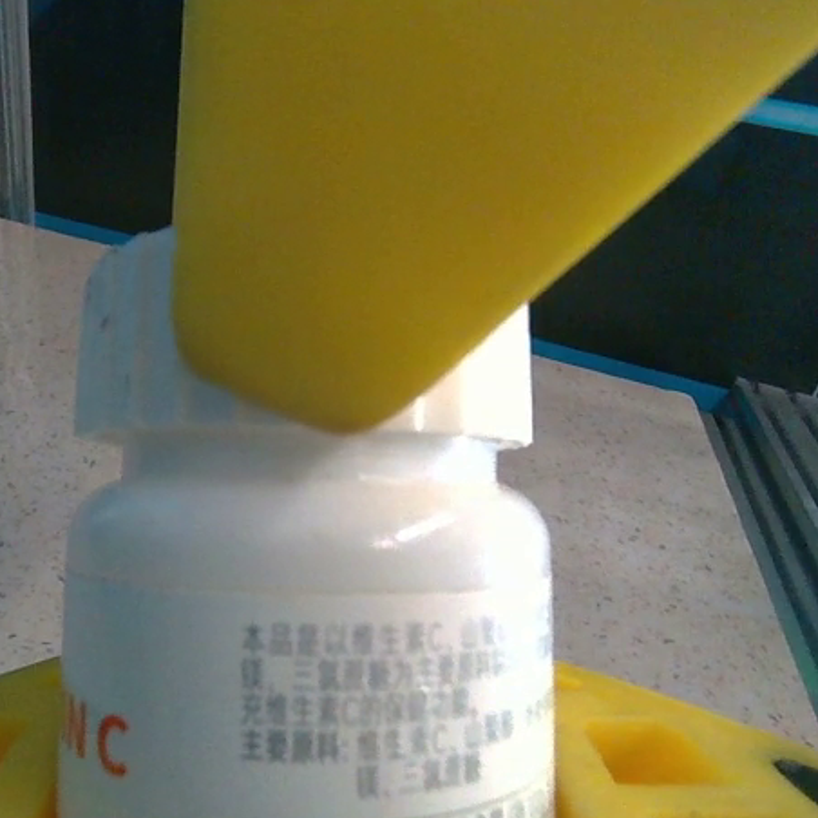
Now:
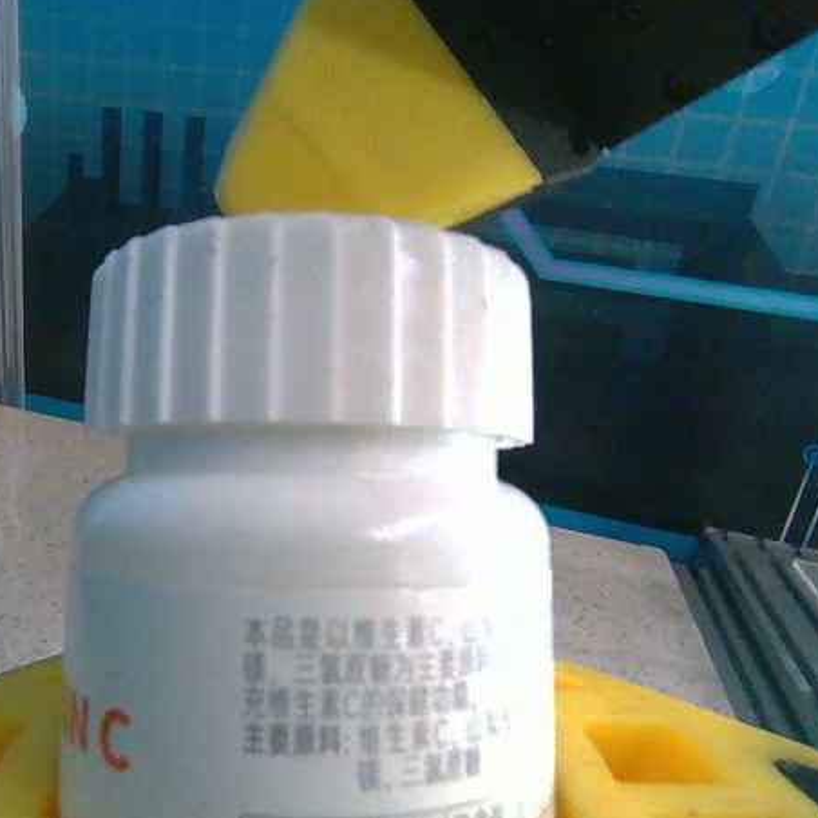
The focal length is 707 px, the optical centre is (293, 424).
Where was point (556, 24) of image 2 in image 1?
out of view
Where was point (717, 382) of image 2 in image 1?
[775, 221]
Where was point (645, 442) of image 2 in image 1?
[686, 284]
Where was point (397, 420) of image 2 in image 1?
moved
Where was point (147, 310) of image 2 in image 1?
moved
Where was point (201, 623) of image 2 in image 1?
moved
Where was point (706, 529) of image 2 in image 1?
[737, 380]
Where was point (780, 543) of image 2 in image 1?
[813, 398]
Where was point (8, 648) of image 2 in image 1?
[19, 441]
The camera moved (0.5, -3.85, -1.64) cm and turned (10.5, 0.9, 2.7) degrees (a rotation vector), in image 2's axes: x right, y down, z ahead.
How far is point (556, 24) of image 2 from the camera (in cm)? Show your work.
Match in image 1: out of view, so can't triangulate
Estimated depth ≈ 12.8 cm
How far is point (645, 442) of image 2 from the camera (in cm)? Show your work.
Match in image 1: (686, 284)
Lens distortion: small
Corrected for the turn = (686, 284) rotated by (-10.5, -0.9, -2.7) degrees = (660, 398)
Parallax in y = 398 − 442 = -44 px
Pixels from centre = 398 − 424 = -26 px
Depth = (focal length × move down − pixels from centre × move ahead) / parallax = (707 × (-3.85) − (-26) × (-1.64)) / (-44) = (-2721.95 − 42.64) / (-44) = -2764.59 / (-44) = 62.8 cm
